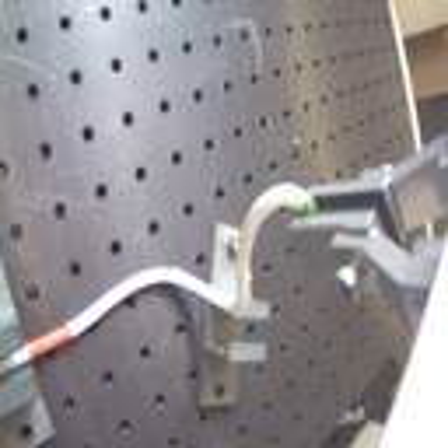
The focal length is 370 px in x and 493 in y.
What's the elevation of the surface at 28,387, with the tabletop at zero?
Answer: It's 28 millimetres up.
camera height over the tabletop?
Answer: The camera is at 196 millimetres.
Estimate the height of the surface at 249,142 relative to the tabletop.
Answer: It's 0 millimetres up.
